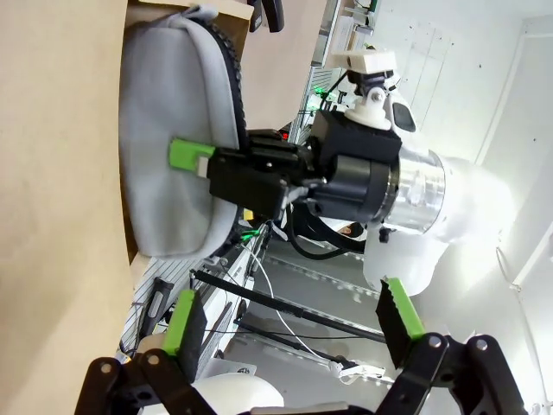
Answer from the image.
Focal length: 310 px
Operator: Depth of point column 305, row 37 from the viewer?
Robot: Roughly 79.3 centimeters.
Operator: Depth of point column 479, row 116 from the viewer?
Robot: Roughly 295.5 centimeters.
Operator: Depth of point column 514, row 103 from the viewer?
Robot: Roughly 252.2 centimeters.
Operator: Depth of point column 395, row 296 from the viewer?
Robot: Roughly 12.0 centimeters.
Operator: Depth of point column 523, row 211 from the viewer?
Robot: Roughly 204.0 centimeters.
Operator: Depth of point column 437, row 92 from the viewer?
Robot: Roughly 301.5 centimeters.
